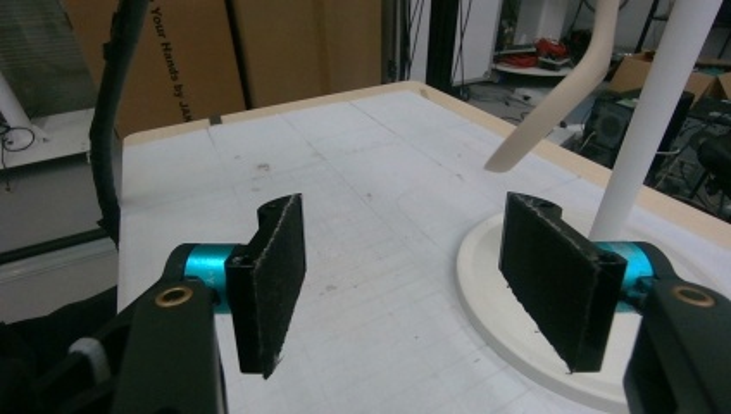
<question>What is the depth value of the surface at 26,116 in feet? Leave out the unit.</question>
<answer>7.8</answer>
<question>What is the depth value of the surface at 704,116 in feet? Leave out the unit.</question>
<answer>5.2</answer>
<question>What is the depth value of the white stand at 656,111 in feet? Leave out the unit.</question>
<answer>0.7</answer>
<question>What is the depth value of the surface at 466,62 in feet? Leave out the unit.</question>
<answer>9.6</answer>
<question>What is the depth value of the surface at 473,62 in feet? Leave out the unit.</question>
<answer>9.8</answer>
